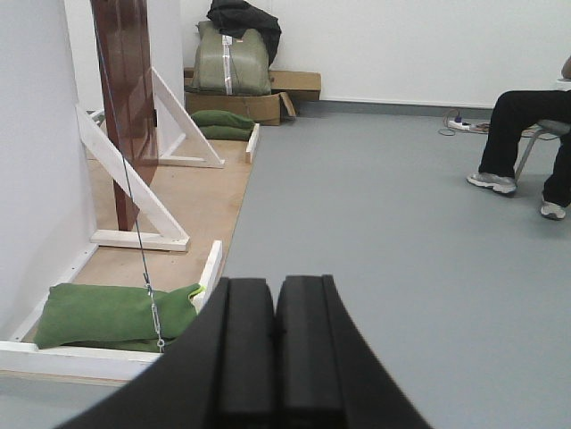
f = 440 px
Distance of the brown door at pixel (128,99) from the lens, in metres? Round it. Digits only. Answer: 2.0
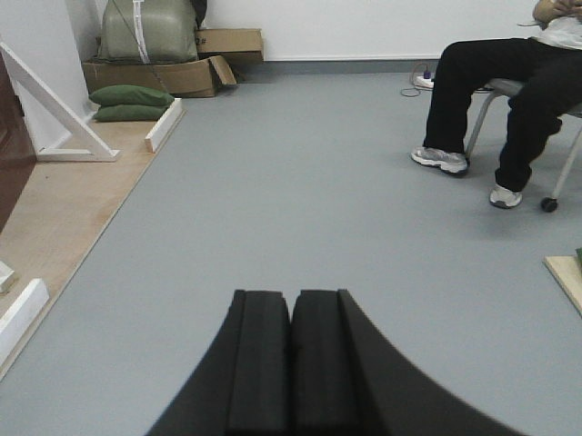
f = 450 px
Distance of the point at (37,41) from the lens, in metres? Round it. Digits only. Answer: 2.3
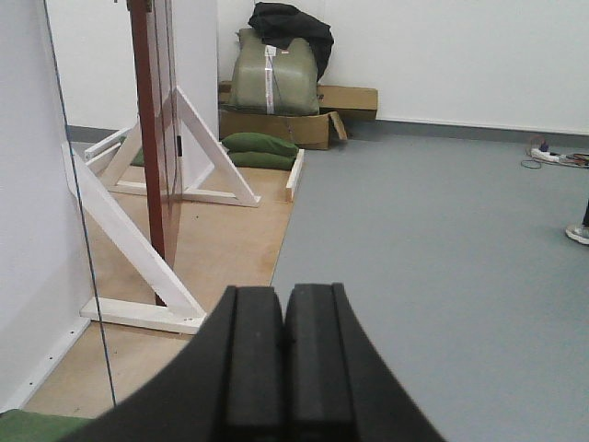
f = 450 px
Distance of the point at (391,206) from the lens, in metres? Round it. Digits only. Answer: 2.4
